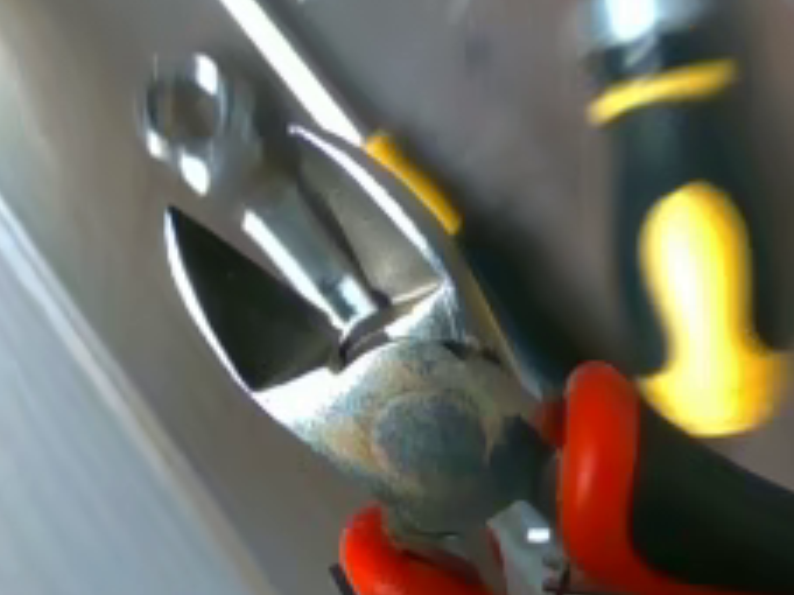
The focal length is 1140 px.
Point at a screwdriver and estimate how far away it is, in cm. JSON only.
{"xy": [662, 68], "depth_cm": 22.0}
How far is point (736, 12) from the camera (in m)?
0.227
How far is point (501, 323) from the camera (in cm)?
23.6
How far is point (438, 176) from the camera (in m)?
0.231
